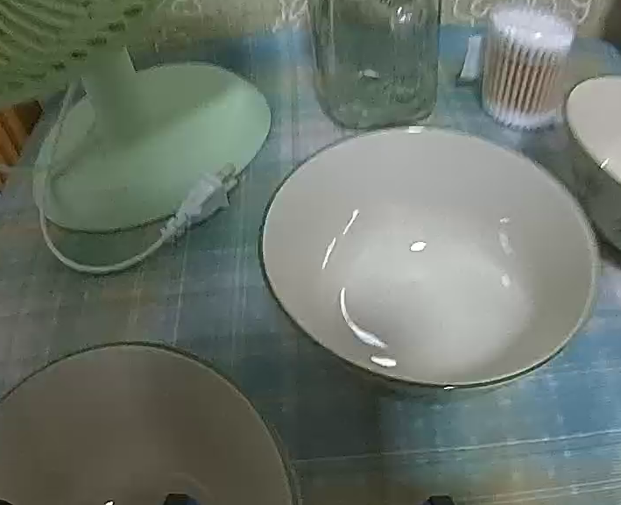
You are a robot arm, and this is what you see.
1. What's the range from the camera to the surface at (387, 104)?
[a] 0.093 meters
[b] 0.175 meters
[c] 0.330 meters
[c] 0.330 meters
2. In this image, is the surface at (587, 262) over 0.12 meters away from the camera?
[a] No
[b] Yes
[b] Yes
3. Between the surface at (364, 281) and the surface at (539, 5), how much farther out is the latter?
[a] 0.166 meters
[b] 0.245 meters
[a] 0.166 meters
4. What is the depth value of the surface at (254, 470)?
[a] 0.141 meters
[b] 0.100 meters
[a] 0.141 meters
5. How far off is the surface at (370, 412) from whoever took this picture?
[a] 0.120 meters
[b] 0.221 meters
[b] 0.221 meters
